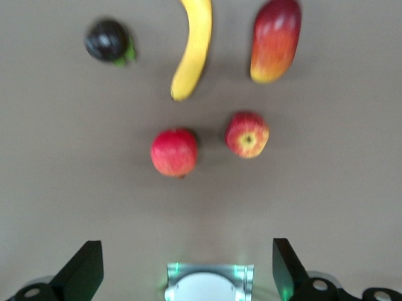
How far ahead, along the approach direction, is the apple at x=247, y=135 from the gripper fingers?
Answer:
The gripper's remaining advance to be level with the apple at x=247, y=135 is 27.9 centimeters.
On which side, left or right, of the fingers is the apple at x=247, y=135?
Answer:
To line up with the apple at x=247, y=135, the gripper must shift right.
